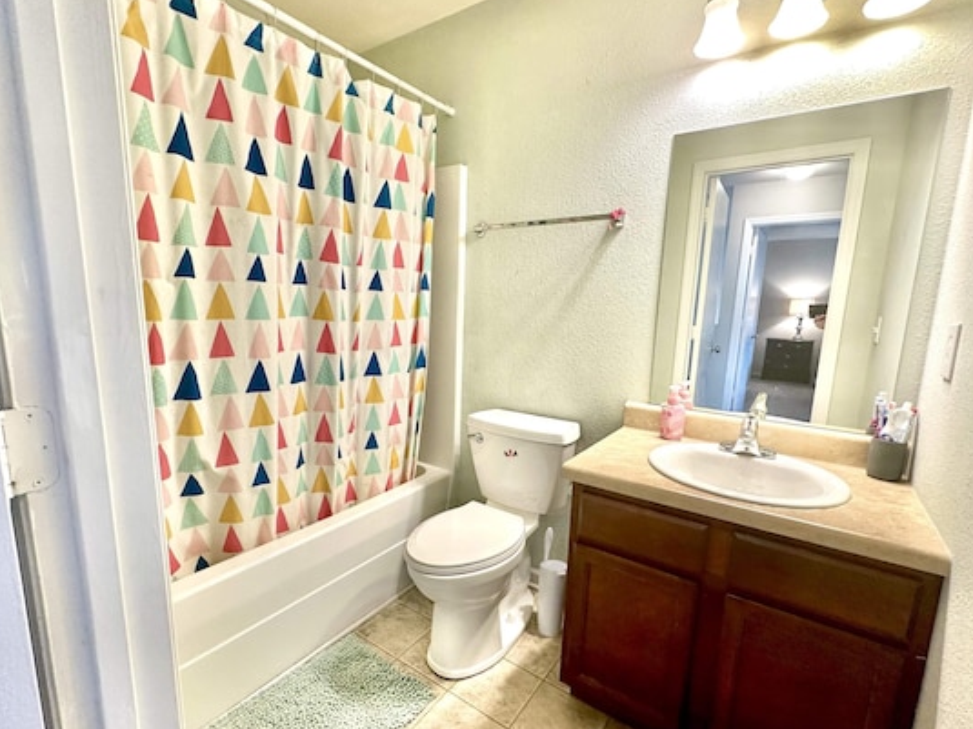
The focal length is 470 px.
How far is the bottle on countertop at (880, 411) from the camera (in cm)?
123.6
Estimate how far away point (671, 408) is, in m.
1.522
